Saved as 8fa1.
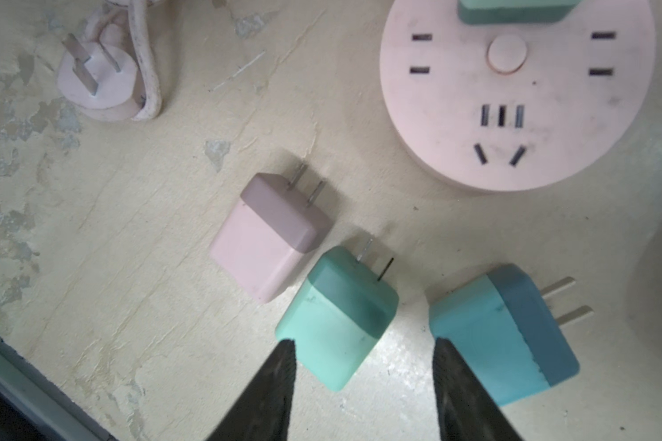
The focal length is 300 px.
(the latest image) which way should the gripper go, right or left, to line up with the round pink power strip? right
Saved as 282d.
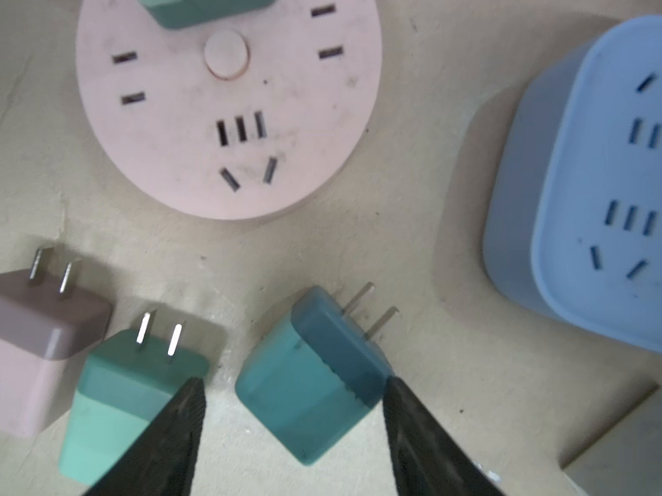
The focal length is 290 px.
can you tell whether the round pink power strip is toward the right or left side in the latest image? left
